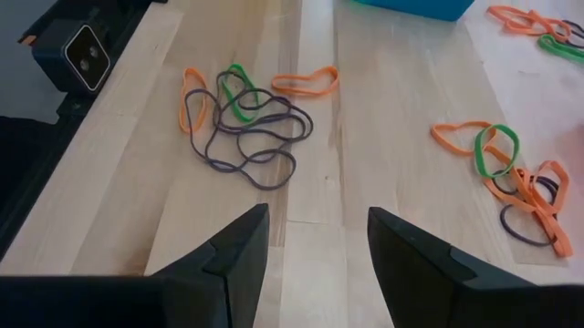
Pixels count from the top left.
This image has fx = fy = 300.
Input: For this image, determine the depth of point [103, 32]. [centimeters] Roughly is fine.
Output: That's 28 centimeters.
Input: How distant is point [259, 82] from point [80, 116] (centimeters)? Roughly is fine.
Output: Looks like 16 centimeters.
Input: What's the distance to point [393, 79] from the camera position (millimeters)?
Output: Point [393, 79] sits about 335 millimeters away.
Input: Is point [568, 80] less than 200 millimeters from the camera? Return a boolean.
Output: false
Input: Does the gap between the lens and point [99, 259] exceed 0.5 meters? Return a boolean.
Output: false
